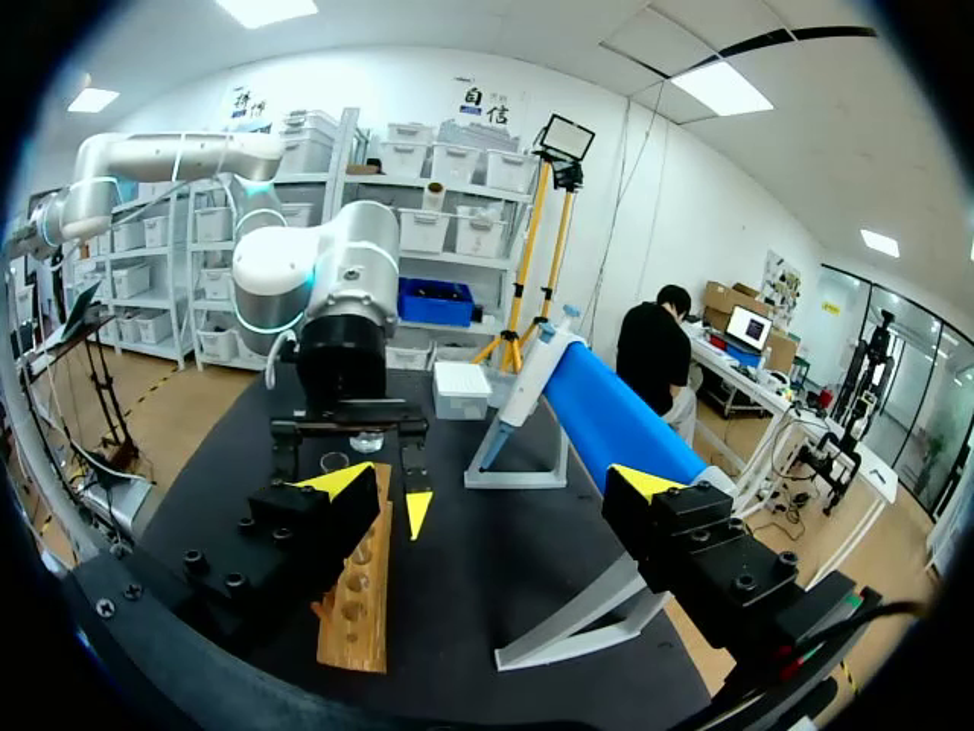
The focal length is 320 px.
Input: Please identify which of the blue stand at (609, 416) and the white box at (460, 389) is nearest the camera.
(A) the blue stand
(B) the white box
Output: A
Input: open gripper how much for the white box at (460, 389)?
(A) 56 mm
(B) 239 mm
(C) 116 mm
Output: C
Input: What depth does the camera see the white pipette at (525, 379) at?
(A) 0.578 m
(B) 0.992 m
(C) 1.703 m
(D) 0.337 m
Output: D
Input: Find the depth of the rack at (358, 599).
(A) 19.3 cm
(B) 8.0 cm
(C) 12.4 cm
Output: A
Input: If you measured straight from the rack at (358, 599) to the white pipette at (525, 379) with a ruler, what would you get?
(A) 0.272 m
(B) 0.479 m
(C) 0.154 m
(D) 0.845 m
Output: A
